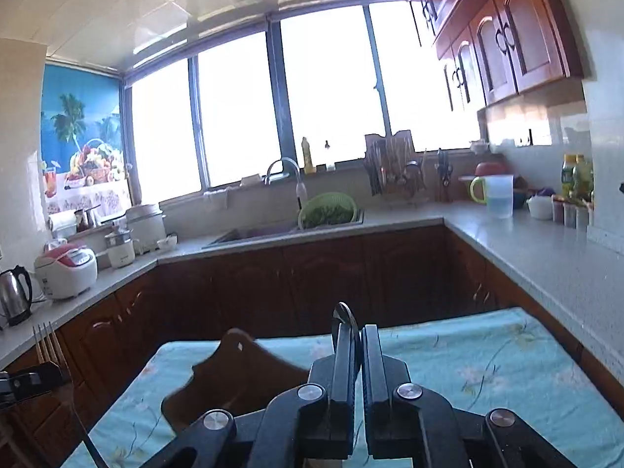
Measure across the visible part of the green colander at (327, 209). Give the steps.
Physical span ≈ 30.9 cm
Opposite edges: (299, 214), (356, 204)
Span in pixels = √((356 - 299)² + (214 - 204)²) = 58 px
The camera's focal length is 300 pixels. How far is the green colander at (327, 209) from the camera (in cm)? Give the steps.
Distance = focal length · physical span / span in pixels = 300 · 30.9 / 58 = 159.8 cm
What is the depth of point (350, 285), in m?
1.352
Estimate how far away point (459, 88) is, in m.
1.390
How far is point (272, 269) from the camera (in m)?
1.344
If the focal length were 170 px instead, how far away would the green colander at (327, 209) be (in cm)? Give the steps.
Distance = focal length · physical span / span in pixels = 170 · 30.9 / 58 = 90.6 cm
